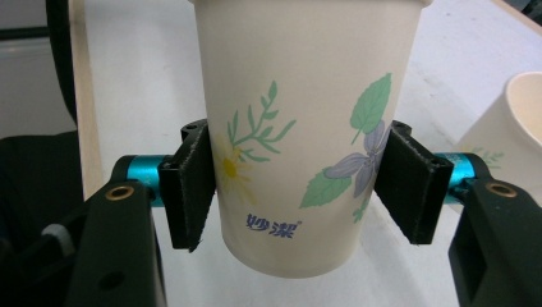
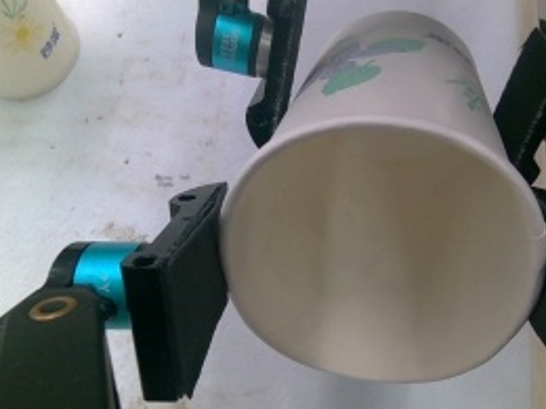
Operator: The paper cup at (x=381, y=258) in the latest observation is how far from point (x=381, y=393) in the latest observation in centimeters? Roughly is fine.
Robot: roughly 11 cm
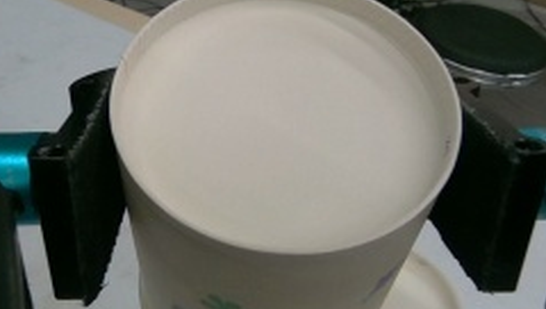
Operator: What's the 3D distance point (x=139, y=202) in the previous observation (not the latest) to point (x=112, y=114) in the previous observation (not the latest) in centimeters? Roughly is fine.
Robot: roughly 5 cm
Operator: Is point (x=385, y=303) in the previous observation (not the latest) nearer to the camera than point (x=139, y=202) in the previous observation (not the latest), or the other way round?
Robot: point (x=385, y=303) in the previous observation (not the latest)
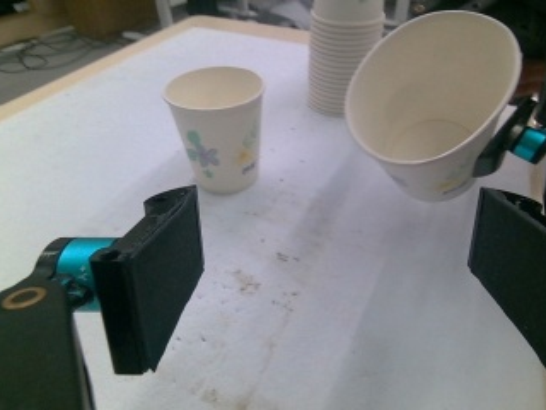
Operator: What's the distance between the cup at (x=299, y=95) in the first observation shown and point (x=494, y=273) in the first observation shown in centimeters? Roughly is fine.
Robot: roughly 5 cm
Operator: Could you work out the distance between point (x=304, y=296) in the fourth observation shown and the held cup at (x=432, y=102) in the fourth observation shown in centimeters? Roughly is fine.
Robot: roughly 14 cm
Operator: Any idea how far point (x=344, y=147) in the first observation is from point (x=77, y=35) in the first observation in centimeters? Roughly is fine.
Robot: roughly 30 cm
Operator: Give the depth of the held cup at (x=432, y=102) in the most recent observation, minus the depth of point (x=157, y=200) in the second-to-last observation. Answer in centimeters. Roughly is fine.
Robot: 13 cm
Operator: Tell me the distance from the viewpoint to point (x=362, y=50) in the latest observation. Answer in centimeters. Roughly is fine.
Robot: roughly 34 cm
